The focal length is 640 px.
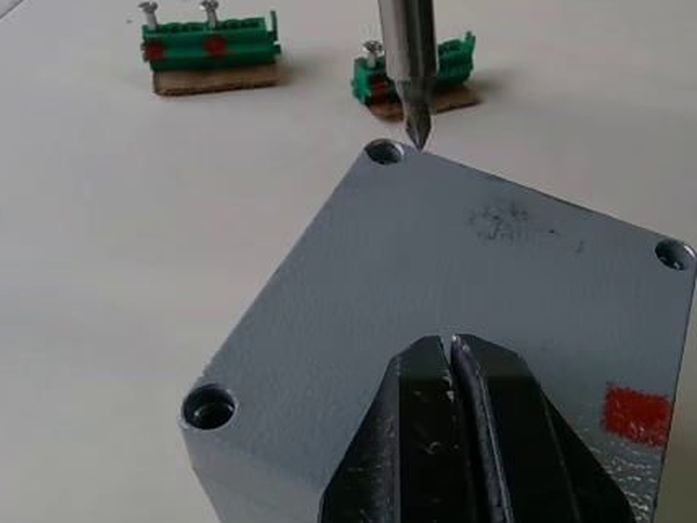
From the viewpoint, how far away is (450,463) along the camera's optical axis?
0.07 meters

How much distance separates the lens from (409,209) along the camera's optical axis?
129mm

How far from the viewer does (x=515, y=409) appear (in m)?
0.07

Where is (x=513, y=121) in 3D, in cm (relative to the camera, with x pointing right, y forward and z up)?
(5.9, 23.0, 5.0)

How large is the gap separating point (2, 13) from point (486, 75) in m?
0.19

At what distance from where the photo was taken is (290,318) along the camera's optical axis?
0.358 feet

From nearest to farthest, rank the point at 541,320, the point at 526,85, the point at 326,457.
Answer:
the point at 326,457
the point at 541,320
the point at 526,85

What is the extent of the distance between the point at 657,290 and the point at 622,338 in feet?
0.04

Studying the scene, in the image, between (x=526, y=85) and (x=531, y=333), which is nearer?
(x=531, y=333)

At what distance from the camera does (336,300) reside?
0.367 feet

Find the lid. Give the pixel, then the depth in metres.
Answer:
[497, 269], 0.119 metres

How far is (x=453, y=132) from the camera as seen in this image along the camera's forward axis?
0.741ft

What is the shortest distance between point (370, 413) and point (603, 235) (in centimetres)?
6.6

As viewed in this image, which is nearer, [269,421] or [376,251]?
[269,421]

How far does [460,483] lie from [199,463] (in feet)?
0.18

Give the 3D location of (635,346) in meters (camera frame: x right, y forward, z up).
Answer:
(0.050, 0.108, -0.015)

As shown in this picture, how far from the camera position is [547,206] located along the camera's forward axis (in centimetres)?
12.9

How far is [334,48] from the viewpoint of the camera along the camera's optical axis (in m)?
0.26
